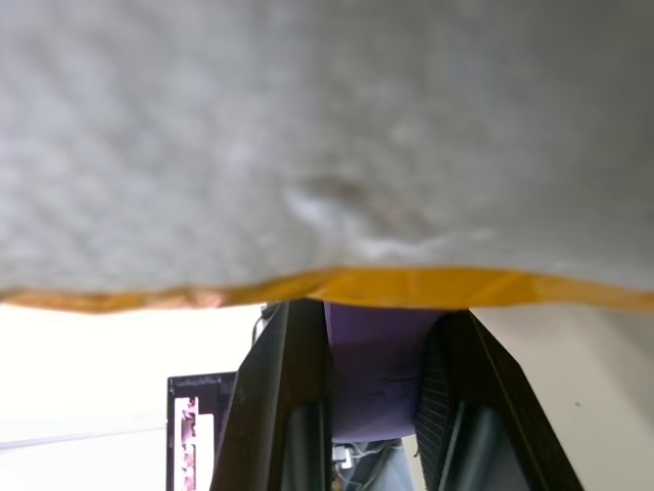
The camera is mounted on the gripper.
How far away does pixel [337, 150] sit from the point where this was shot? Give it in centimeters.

It's roughly 6.0cm from the lens.

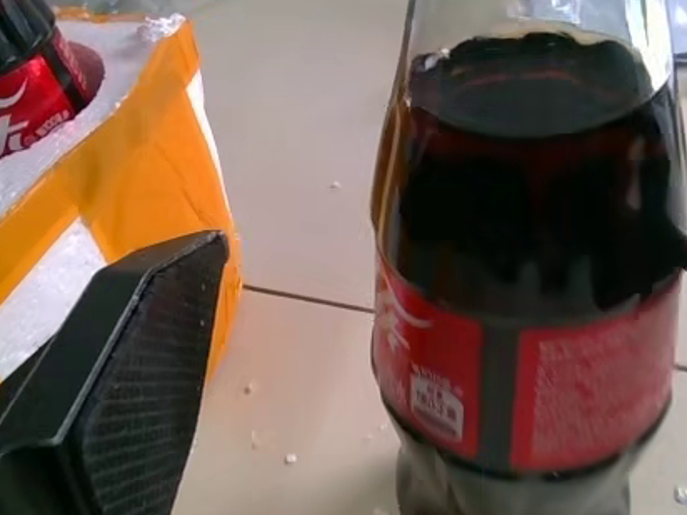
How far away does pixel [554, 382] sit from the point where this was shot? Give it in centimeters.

It's roughly 9.5cm from the lens.

